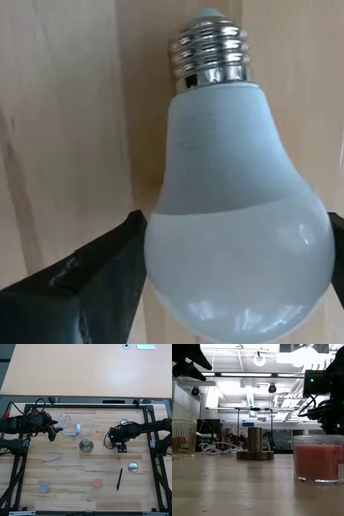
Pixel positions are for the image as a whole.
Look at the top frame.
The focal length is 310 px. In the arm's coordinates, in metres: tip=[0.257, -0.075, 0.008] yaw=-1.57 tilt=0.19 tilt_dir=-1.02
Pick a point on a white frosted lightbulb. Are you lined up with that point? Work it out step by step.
White frosted lightbulb: pixel (230, 192)
Spot straight below the gripper: (237, 226)
Offset right in the image ~ -0.008 m
Offset up in the image ~ 0.021 m
Image right, in the arm's axes = (cos(yaw), sin(yaw)) = (cos(-1.57), sin(-1.57)) = (0.001, -1.000)
Image up, in the arm's axes = (-sin(yaw), cos(yaw)) = (1.000, 0.001)
Move = offset right * image right + offset up * image up = -0.008 * (0.001, -1.000) + 0.021 * (1.000, 0.001) = (0.021, 0.008) m
Target = tip + move = (0.257, -0.075) + (0.021, 0.008) = (0.278, -0.067) m
Length of the move = sqrt(0.021**2 + 0.008**2) = 0.022 m
Lined up (within 0.02 m)? 0.022 >= 0.02, so no
